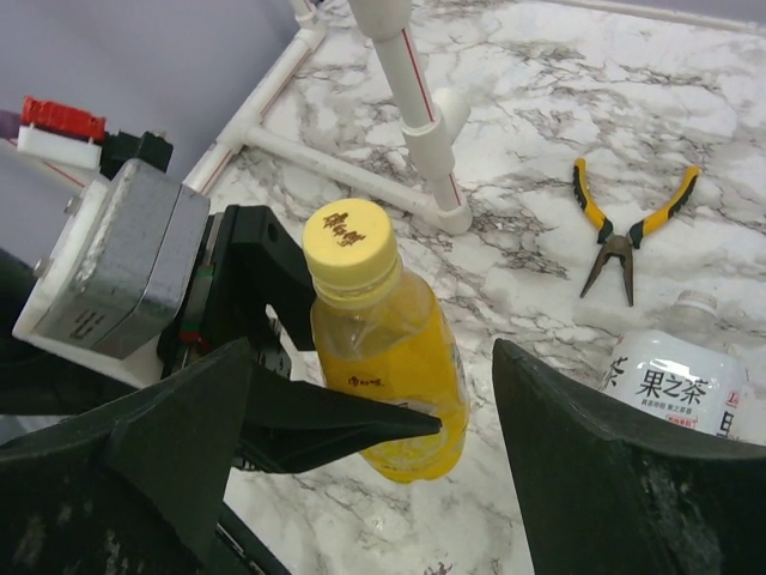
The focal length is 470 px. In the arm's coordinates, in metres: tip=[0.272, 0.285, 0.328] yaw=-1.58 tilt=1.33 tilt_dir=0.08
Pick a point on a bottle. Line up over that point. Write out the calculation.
Bottle: pixel (384, 342)
Going straight down, the gripper lands at: (425, 397)
Offset right in the image ≈ -0.003 m
Offset up in the image ≈ 0.012 m
Image right, in the arm's axes = (cos(yaw), sin(yaw)) = (cos(-1.58), sin(-1.58)) = (-0.009, -1.000)
Image up, in the arm's axes = (-sin(yaw), cos(yaw)) = (1.000, -0.009)
Move = offset right × image right + offset up × image up = -0.003 × (-0.009, -1.000) + 0.012 × (1.000, -0.009) = (0.012, 0.003) m
Goal = tip + move = (0.272, 0.285) + (0.012, 0.003) = (0.284, 0.288) m
Distance to move = √(0.012² + 0.003²) = 0.012 m
Already lined up (within 0.02 m)? 0.012 < 0.02, so yes
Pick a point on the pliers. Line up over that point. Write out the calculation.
Pliers: pixel (615, 246)
Going straight down, the gripper lands at: (425, 397)
Offset right in the image ≈ 0.130 m
Offset up in the image ≈ 0.178 m
Image right, in the arm's axes = (cos(yaw), sin(yaw)) = (cos(-1.58), sin(-1.58)) = (-0.009, -1.000)
Image up, in the arm's axes = (-sin(yaw), cos(yaw)) = (1.000, -0.009)
Move = offset right × image right + offset up × image up = 0.130 × (-0.009, -1.000) + 0.178 × (1.000, -0.009) = (0.177, -0.132) m
Goal = tip + move = (0.272, 0.285) + (0.177, -0.132) = (0.449, 0.153) m
Distance to move = √(0.177² + (-0.132)²) = 0.221 m
Already lined up (within 0.02 m)? 0.221 ≥ 0.02, so no
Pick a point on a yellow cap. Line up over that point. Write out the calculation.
Yellow cap: pixel (350, 242)
Going straight down, the gripper lands at: (425, 397)
Offset right in the image ≈ 0.002 m
Offset up in the image ≈ 0.029 m
Image right, in the arm's axes = (cos(yaw), sin(yaw)) = (cos(-1.58), sin(-1.58)) = (-0.009, -1.000)
Image up, in the arm's axes = (-sin(yaw), cos(yaw)) = (1.000, -0.009)
Move = offset right × image right + offset up × image up = 0.002 × (-0.009, -1.000) + 0.029 × (1.000, -0.009) = (0.029, -0.002) m
Goal = tip + move = (0.272, 0.285) + (0.029, -0.002) = (0.301, 0.283) m
Distance to move = √(0.029² + (-0.002)²) = 0.029 m
Already lined up (within 0.02 m)? 0.029 ≥ 0.02, so no
